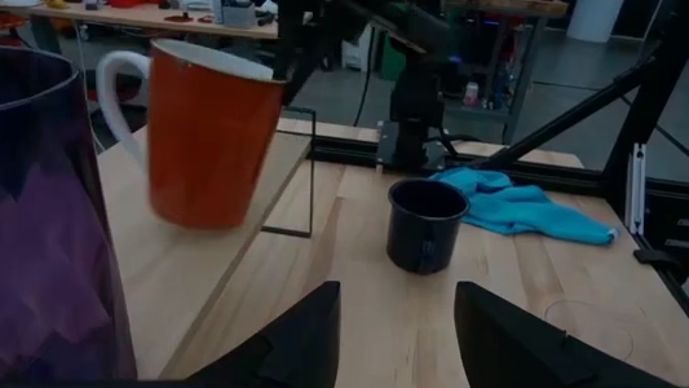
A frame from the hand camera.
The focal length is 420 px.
Compared to 0.05 meters, is the black mug wider? Yes or no?
yes
Length of the black mug, in m?
0.125 meters
Let me know the depth of the black mug. Report lengths in m.
0.567 meters
